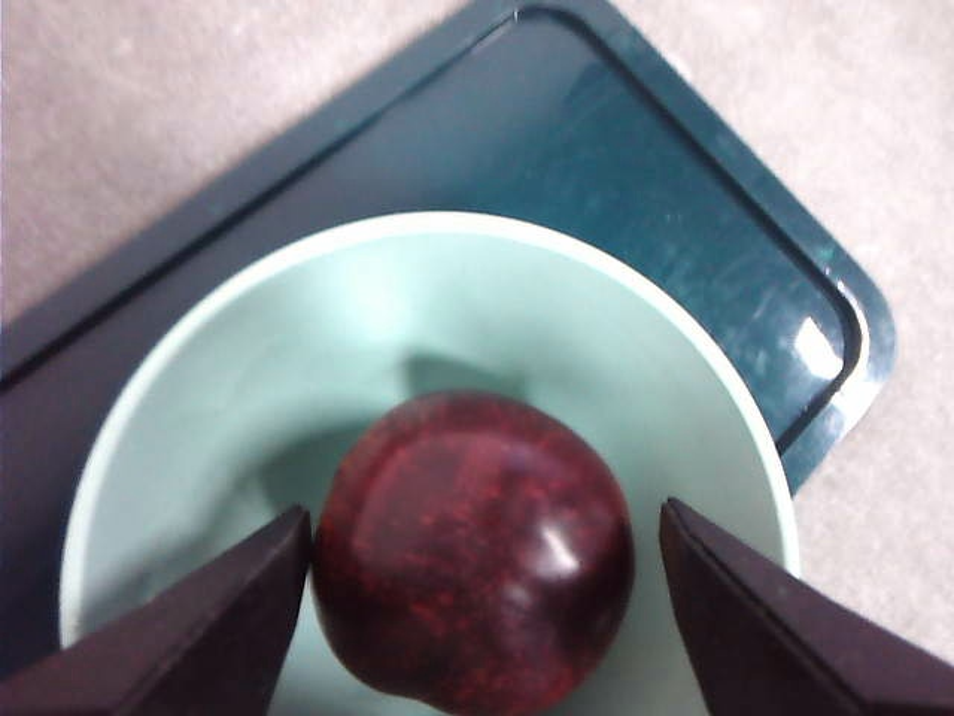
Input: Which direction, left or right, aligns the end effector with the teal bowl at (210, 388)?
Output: Left.
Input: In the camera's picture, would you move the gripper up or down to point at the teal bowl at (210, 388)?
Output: Up.
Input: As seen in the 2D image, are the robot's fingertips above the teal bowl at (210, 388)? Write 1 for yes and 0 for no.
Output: 0.
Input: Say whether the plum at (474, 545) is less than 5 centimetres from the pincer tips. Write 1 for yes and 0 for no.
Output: 1
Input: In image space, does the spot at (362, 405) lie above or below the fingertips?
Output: Above.
